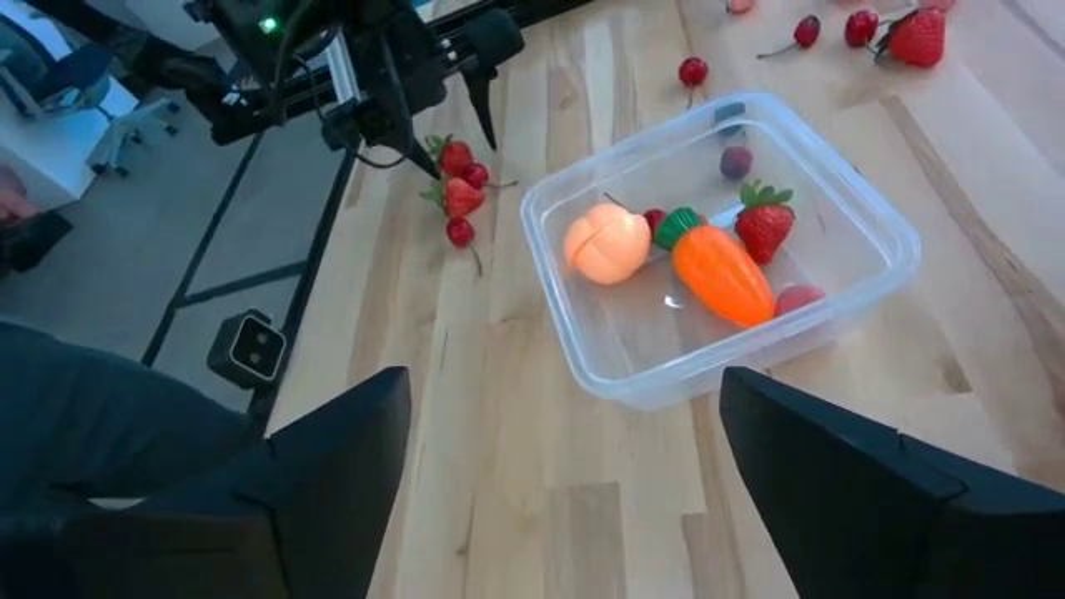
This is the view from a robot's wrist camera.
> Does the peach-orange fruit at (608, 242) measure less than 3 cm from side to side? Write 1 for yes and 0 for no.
0
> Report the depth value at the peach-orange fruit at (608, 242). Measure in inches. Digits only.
13.2
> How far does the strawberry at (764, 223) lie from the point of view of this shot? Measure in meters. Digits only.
0.317
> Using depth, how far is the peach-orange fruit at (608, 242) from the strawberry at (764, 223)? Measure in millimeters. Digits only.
92
